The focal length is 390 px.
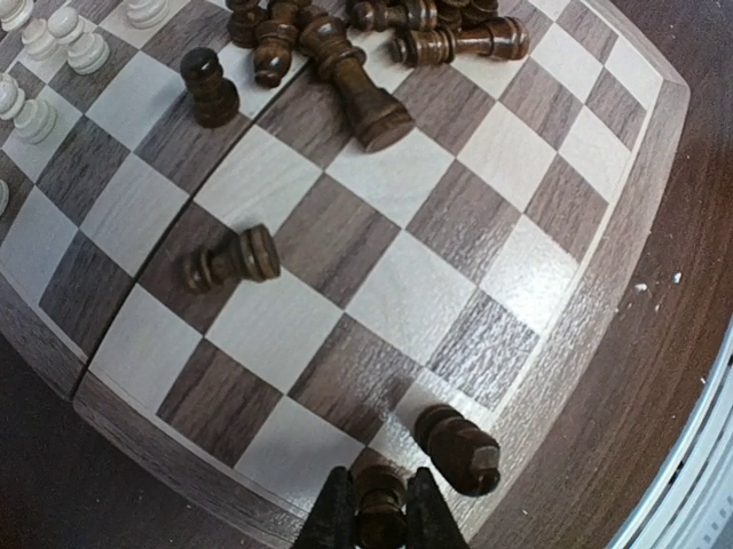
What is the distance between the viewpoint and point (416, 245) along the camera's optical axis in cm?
11.7

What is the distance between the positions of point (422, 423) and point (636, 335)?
0.124 m

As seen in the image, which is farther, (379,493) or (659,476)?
(659,476)

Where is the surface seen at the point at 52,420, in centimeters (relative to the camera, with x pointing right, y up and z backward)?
(-13.7, -5.7, -11.6)

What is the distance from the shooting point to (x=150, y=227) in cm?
10.4

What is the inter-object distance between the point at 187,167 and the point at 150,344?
0.055 meters

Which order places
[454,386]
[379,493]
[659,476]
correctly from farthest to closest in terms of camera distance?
[659,476] > [454,386] > [379,493]

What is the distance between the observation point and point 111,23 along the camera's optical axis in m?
0.102

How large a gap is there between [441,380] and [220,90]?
0.109m

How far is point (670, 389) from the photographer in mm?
164

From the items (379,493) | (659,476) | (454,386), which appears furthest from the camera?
(659,476)

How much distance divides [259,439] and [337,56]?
0.117 m

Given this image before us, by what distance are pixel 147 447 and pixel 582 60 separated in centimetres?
22.3

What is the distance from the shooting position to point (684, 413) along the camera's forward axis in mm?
166

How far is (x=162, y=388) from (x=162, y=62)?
0.110 metres

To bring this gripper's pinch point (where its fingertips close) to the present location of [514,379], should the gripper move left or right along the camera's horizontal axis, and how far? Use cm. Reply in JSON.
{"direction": "right", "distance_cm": 4.5}

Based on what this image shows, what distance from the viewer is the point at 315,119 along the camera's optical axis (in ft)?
0.370

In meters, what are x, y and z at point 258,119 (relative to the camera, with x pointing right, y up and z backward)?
(-0.037, 0.052, -0.110)

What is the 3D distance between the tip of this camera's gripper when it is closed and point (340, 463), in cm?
2.2

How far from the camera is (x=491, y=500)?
0.389ft

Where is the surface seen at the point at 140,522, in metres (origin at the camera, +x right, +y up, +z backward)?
(-0.100, -0.100, -0.121)

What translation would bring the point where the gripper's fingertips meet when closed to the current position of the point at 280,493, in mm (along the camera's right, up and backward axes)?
(-32, -12, -14)

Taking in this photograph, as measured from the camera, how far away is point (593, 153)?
0.426ft

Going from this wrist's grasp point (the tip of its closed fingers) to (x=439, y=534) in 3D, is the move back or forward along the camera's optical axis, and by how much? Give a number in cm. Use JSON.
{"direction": "back", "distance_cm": 3.1}

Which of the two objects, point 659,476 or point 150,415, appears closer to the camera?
point 150,415

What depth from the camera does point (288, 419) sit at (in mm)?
109

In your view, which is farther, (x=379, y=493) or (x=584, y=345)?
(x=584, y=345)
